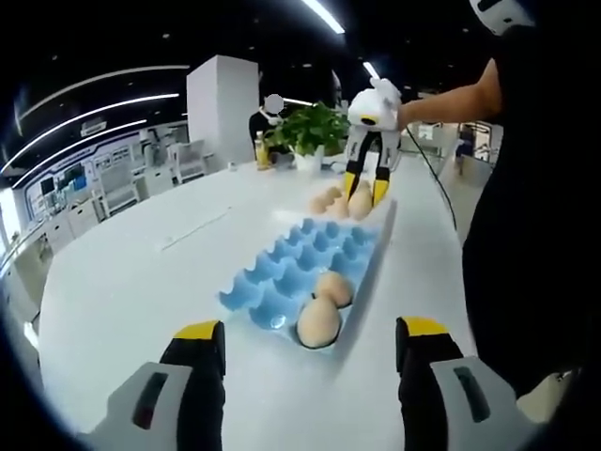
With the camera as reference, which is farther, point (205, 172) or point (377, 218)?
point (205, 172)

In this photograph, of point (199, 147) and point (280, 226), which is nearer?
point (280, 226)

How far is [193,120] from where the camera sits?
9.399ft

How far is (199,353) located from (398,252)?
0.339m

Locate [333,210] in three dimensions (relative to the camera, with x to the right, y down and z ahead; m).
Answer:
(0.053, -0.036, 0.397)

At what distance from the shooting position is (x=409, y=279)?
266 millimetres

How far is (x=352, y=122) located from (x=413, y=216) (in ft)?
0.995

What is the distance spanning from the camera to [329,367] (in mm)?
162

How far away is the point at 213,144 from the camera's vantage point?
2883 millimetres

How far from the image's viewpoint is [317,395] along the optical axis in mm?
135

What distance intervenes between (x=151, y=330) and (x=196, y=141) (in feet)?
9.978

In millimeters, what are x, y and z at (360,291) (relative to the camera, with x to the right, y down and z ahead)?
(72, 85, 255)

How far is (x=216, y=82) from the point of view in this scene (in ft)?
7.743

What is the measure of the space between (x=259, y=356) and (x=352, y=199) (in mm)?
266

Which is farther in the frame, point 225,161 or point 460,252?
point 225,161

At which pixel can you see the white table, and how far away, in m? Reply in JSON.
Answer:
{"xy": [142, 272], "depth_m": 0.281}

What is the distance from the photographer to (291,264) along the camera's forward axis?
0.831ft

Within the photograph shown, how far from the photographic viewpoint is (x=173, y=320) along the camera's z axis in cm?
20.1

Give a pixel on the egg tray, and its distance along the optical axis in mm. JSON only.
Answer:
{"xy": [294, 281], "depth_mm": 244}
